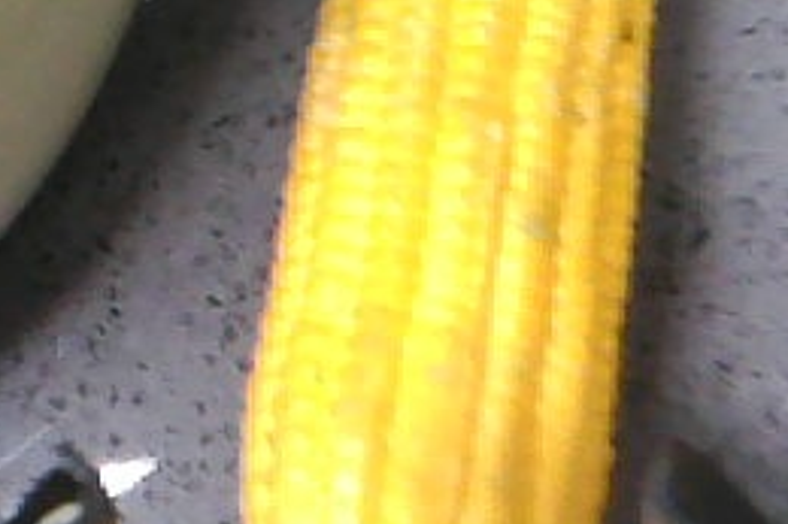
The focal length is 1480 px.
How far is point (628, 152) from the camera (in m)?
0.208
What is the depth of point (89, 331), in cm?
24.7
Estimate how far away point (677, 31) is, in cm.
24.4
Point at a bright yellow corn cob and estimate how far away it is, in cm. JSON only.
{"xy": [428, 440], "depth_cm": 18.4}
